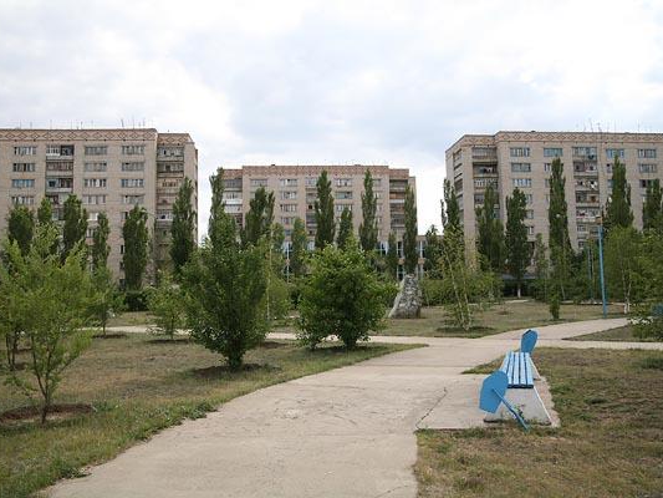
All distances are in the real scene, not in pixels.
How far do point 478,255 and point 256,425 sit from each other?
21575 millimetres

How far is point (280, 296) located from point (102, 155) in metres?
54.2

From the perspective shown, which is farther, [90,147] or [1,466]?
[90,147]

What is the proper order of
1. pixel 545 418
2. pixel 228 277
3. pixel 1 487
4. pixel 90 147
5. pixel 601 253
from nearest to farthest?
pixel 1 487
pixel 545 418
pixel 228 277
pixel 601 253
pixel 90 147

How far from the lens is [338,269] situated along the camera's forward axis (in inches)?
607

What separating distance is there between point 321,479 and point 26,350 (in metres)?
14.4

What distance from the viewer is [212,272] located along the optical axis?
38.1ft

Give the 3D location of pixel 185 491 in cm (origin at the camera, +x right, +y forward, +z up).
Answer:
(-108, 433, -180)

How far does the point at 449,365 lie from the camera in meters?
11.8

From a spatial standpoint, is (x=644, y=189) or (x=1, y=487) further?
(x=644, y=189)

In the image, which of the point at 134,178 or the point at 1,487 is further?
the point at 134,178

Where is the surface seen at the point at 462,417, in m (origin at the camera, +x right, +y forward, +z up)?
(1.51, 6.81, -1.95)

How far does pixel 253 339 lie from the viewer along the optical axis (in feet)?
38.0

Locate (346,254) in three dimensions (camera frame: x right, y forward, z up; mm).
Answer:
(400, 15761, -152)

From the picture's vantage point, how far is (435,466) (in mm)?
4886

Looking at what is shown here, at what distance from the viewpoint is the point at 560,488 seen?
14.2ft

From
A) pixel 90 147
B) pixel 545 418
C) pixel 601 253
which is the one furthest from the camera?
pixel 90 147

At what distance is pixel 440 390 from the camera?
877 cm

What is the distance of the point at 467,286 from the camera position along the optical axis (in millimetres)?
22799

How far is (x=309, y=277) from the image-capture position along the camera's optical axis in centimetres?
1619

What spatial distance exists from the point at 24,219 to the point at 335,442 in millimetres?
47404

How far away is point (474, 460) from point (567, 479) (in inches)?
31.0

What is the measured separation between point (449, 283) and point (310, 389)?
14.9m
